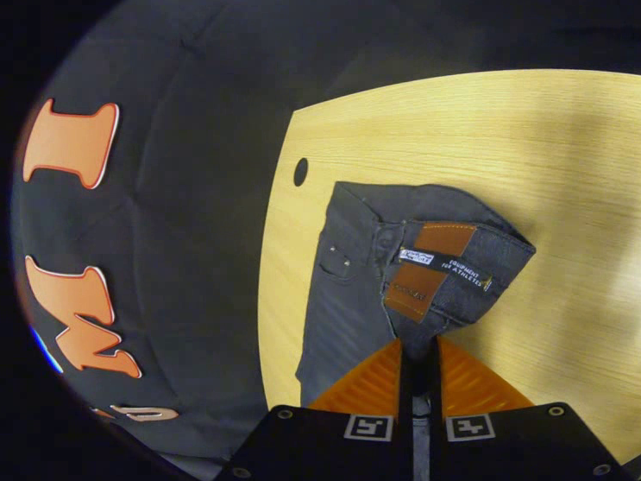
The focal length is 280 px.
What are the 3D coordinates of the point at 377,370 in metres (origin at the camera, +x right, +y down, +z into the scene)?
(0.021, 0.067, 0.111)

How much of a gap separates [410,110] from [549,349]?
0.307 m

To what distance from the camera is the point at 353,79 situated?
23.53 inches

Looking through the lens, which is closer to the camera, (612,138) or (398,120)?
(612,138)

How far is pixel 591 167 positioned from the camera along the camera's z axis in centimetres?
11.4

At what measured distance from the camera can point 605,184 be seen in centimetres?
10.6

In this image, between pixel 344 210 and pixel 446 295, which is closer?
pixel 446 295

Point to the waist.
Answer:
(448, 262)

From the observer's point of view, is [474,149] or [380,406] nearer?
[380,406]

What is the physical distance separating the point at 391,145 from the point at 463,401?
0.969 feet

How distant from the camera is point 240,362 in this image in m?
0.778

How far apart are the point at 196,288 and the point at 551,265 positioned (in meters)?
0.672

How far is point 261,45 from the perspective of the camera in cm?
44.3

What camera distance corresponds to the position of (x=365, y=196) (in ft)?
1.040

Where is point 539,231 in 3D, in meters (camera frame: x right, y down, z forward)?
(0.153, -0.005, 0.151)

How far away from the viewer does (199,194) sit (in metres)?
0.538

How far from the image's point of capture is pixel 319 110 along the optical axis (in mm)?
470

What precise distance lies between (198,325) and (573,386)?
2.458 ft
